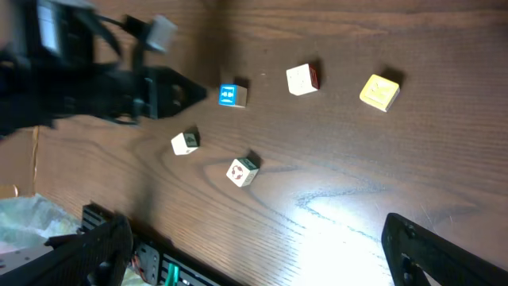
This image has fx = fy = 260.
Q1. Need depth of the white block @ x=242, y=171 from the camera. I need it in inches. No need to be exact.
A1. That's 15 in.

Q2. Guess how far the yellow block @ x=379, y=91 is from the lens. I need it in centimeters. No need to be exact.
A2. 28 cm or so.

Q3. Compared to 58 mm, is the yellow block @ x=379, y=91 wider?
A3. No

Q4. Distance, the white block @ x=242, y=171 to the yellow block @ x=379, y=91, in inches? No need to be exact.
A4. Best guess: 8 in.

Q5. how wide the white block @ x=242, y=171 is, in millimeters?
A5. The white block @ x=242, y=171: about 39 mm.

